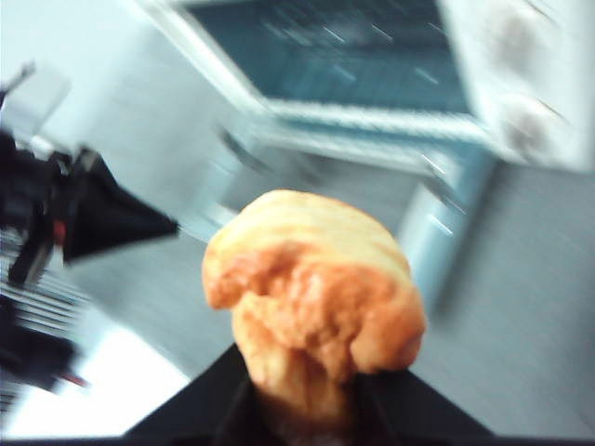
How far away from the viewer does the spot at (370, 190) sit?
Roughly 41.4 centimeters.

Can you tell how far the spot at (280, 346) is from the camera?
It's roughly 7.8 centimeters from the lens.

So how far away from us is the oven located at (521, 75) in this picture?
The oven located at (521, 75) sits about 24.4 centimeters away.

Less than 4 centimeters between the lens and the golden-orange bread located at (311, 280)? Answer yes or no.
No

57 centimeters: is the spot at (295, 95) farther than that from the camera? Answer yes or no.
No

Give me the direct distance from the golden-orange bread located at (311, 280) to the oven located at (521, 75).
Roughly 22.9 centimeters.

